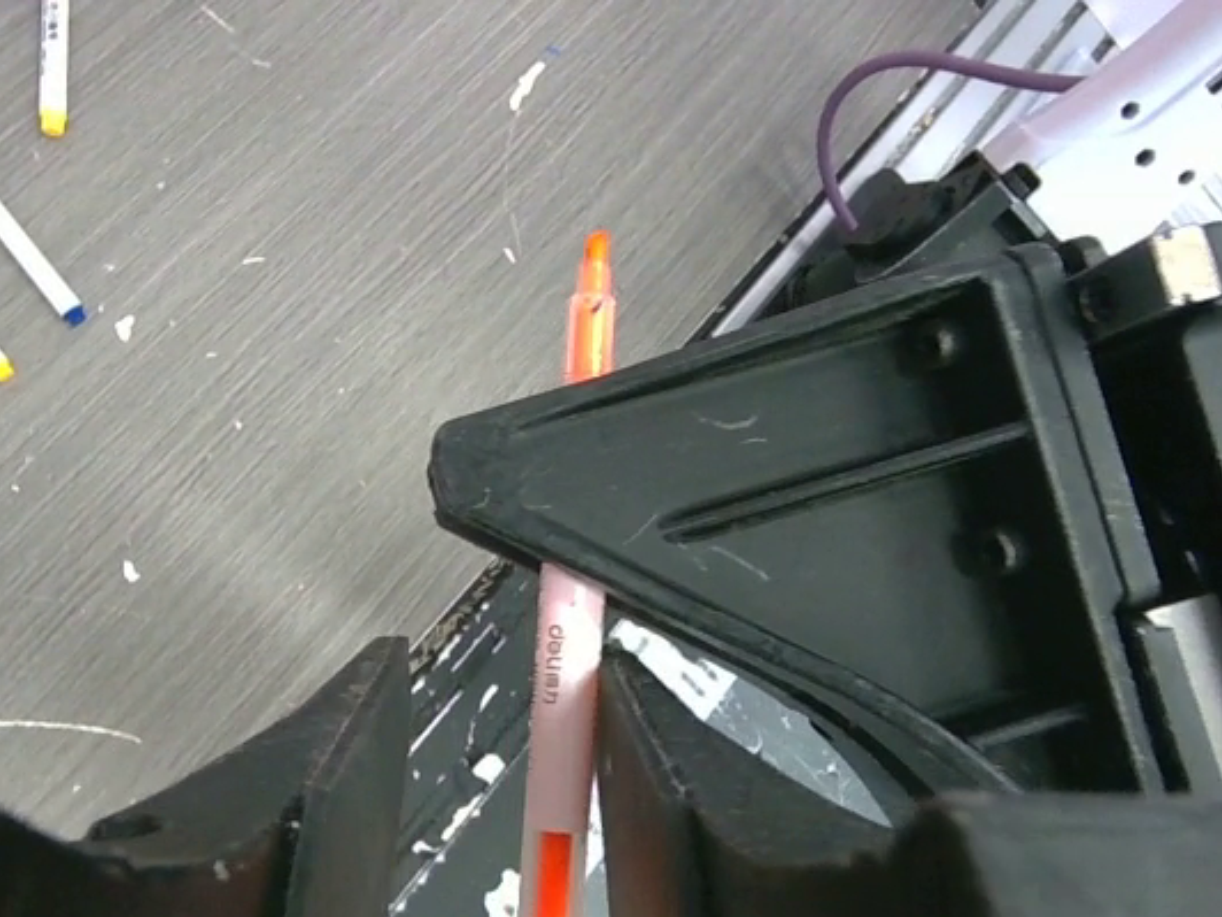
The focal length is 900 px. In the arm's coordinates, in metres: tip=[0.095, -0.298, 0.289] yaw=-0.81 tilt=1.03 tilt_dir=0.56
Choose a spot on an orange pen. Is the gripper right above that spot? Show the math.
Orange pen: at (568, 621)
Going straight down, the gripper lands at: (496, 657)
Error right in the picture ≈ 0.005 m
Error up in the picture ≈ 0.005 m
Picture right, in the arm's axes = (cos(yaw), sin(yaw)) = (cos(-0.81), sin(-0.81)) = (0.689, -0.724)
Picture up, in the arm's axes = (-sin(yaw), cos(yaw)) = (0.724, 0.689)
Move = error right × picture right + error up × picture up = 0.005 × (0.689, -0.724) + 0.005 × (0.724, 0.689) = (0.007, 0.000) m
New position = tip + move = (0.095, -0.298) + (0.007, 0.000) = (0.102, -0.298) m
Distance to move = √(0.007² + 0.000²) = 0.007 m
Lined up (within 0.02 m)? 0.007 < 0.02, so yes
